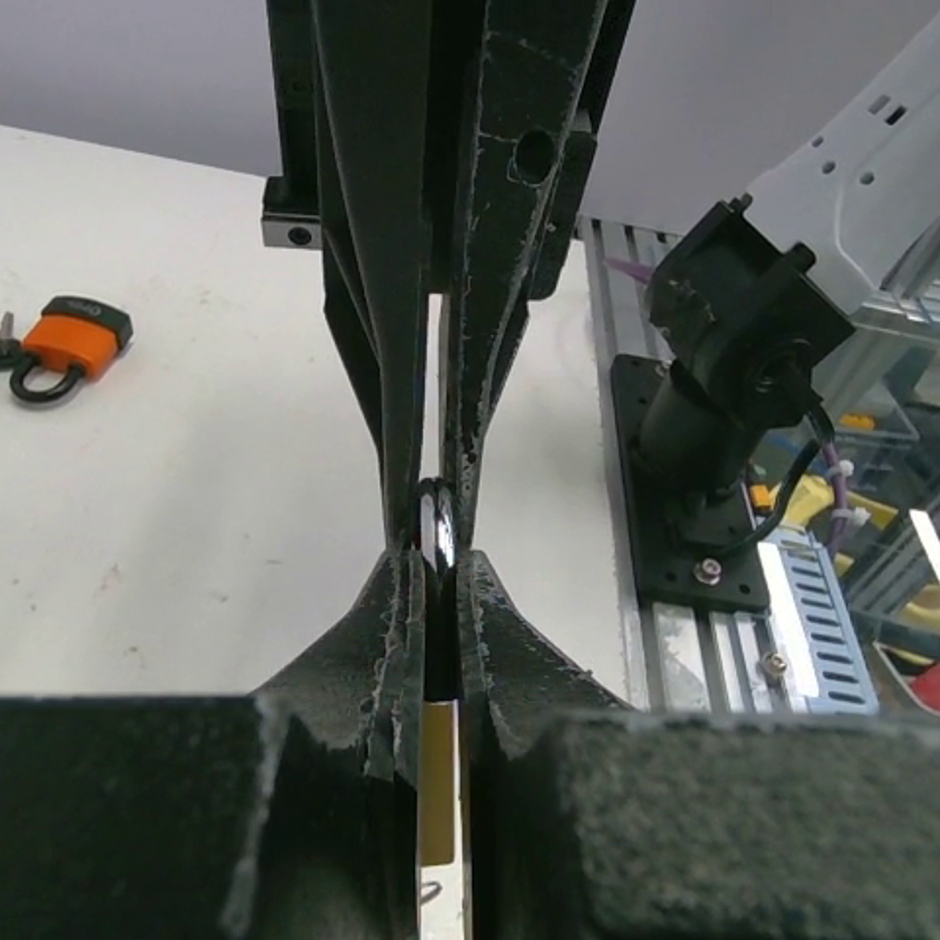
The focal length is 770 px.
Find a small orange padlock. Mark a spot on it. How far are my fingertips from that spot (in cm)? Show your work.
Where the fingertips would meet: at (444, 571), depth ≈ 14.9 cm
Small orange padlock: at (79, 333), depth ≈ 41.4 cm
Forward = object depth − fingertip depth = 41.4 − 14.9 = 26.5 cm
Right of the fingertips ≈ -19.7 cm
Down from the fingertips ≈ -9.6 cm
Total distance = √(forward² + right² + down²) = √(26.5² + (-19.7)² + (-9.6)²) = 34.4 cm
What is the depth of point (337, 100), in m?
0.134
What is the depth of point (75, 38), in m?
0.592
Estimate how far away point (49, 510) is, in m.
0.357
